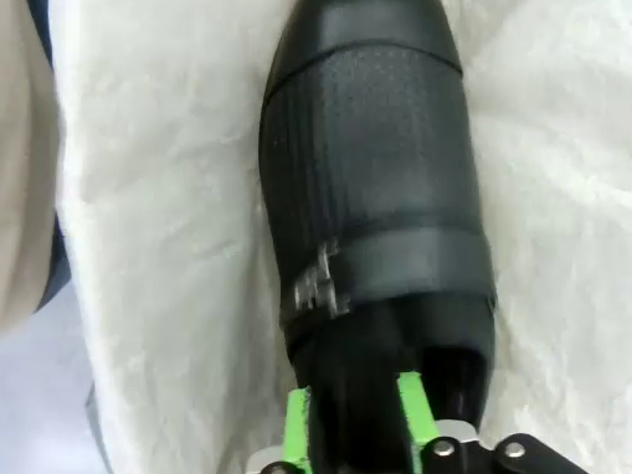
What distance is the black shoe at <376, 210> from the camera at? Reply in plain English.
=> The camera is 13.9 cm from the black shoe at <376, 210>.
Please compute the straight-line distance between the black shoe at <376, 210> and the spot at pixel <9, 389>. Reply in plain English.
=> The distance is about 144.1 cm.
Checking: how far is the spot at pixel <9, 389> from my camera right now? Reply in plain English.
=> 110.2 cm, roughly.
What distance separates the spot at pixel <335, 457> from the camera? Reply in plain English.
=> Around 13.0 cm.
From the camera's point of view, which is nearer: the spot at pixel <276, 73> or the spot at pixel <450, 243>? Reply in plain English.
=> Should be the spot at pixel <450, 243>.
Depth to the spot at pixel <323, 367>, please. Reply in plain English.
=> Depth: 13.6 cm.
